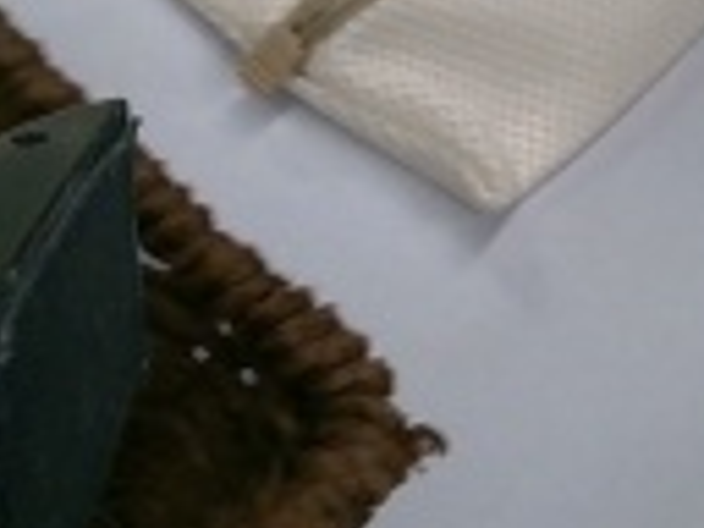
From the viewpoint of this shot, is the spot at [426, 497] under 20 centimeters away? Nope
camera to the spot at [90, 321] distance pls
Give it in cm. Roughly 8.9 centimeters from the viewpoint.
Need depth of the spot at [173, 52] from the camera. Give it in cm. Around 29.0 centimeters.
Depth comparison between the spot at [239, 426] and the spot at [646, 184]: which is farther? The spot at [646, 184] is farther.
